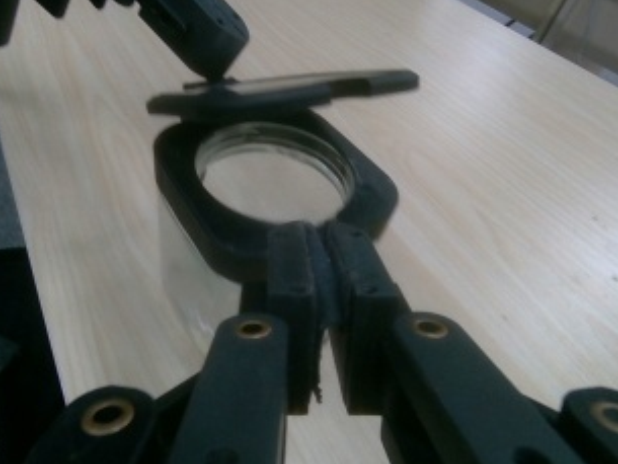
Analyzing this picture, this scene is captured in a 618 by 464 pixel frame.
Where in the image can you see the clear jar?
(268, 191)

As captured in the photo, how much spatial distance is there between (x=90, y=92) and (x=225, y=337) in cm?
29.8

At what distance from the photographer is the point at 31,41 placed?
1.076 ft

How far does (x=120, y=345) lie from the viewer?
0.18 m

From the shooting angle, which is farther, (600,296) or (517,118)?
(517,118)

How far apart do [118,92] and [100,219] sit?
126mm

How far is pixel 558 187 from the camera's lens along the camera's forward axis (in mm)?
341

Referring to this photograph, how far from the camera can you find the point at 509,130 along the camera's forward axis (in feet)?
1.27

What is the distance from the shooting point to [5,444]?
0.23 metres

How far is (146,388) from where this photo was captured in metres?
0.17

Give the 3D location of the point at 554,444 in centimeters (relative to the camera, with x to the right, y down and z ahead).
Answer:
(2.7, 2.4, 5.2)

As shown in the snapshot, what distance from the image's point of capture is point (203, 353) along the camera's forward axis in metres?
0.19

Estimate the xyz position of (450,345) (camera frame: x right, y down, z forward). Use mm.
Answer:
(22, 17, 70)

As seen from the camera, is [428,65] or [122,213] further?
[428,65]

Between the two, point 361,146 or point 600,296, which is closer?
point 600,296

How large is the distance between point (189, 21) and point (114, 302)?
126 mm

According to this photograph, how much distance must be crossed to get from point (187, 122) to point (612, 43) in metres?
1.57

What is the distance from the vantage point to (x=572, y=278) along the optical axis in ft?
0.90
